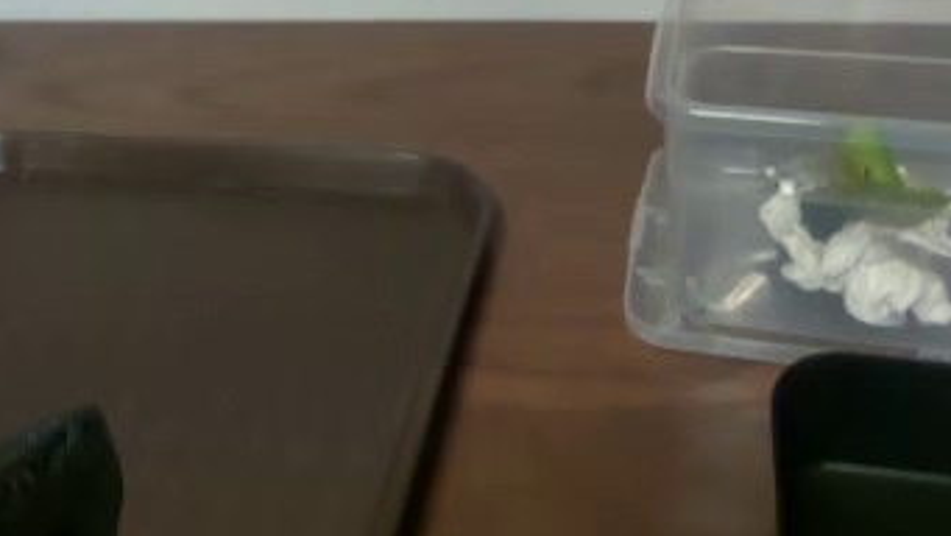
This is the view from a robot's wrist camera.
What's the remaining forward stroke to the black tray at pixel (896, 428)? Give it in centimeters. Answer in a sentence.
For the fingertips to be even with the black tray at pixel (896, 428), the arm must advance 15.3 centimeters.
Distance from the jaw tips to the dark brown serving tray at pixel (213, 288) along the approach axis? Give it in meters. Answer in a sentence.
The fingertips would draw even with the dark brown serving tray at pixel (213, 288) after a forward move of 0.244 meters.
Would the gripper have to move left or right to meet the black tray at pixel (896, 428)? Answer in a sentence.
Relative to my fingers, the black tray at pixel (896, 428) is on my right.
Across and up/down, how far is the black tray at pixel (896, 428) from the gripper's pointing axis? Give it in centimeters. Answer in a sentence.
Aligning the claw with the black tray at pixel (896, 428) in gripper coordinates takes 11.1 centimeters to the right and 12.8 centimeters down.
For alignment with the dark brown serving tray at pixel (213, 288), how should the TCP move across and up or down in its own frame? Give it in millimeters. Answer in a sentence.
The in-plane displacement from the gripper axis to the dark brown serving tray at pixel (213, 288) amounts to 138 millimeters to the left and 136 millimeters down.
